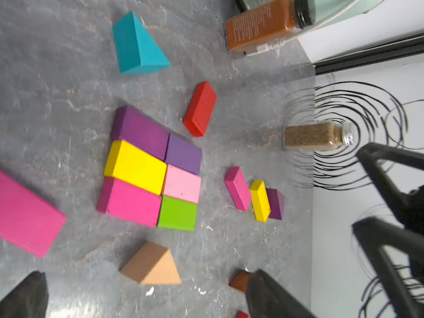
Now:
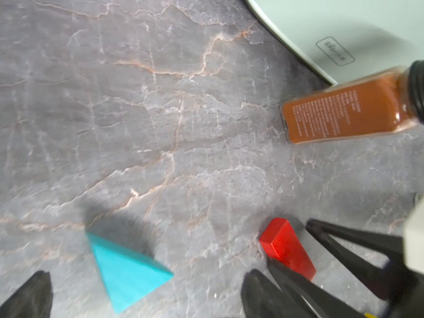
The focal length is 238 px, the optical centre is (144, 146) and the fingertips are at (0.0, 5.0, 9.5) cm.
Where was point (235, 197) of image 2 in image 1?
[196, 63]
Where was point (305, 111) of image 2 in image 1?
[240, 22]
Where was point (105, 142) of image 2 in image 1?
out of view
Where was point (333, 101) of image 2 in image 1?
[257, 13]
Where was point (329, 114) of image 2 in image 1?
[254, 22]
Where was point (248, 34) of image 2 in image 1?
out of view
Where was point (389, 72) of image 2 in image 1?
out of view
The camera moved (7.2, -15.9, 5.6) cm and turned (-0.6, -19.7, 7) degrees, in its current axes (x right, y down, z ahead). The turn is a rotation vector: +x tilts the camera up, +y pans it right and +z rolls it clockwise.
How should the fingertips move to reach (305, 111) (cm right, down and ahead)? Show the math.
Match in image 1: (240, 22)
Lens distortion: small, but non-square pixels can throw off triangulation
Depth ≈ 21.8 cm
Right of the camera ≈ 14.8 cm
Down from the camera ≈ -3.0 cm
From the fingertips = (right, down, depth) - fingertips = (14.8, -3.0, 21.8) - (0.0, 5.0, 9.5) = (14.8, -8.0, 12.3) cm
Would the fingertips close on that exact spot? no
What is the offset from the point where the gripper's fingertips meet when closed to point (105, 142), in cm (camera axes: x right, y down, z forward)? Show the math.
Match in image 1: out of view, so can't triangulate
Depth ≈ 17.0 cm
Right of the camera = (x - centre x) × depth / focal length = (105 - 144) × 17.0 / 238 = -2.8 cm
Down from the camera = (y - centre y) × depth / focal length = (142 - 146) × 17.0 / 238 = -0.3 cm
From the fingertips = (right, down, depth) - fingertips = (-2.8, -0.3, 17.0) - (0.0, 5.0, 9.5) = (-2.8, -5.3, 7.5) cm
Would the fingertips close on that exact spot? no
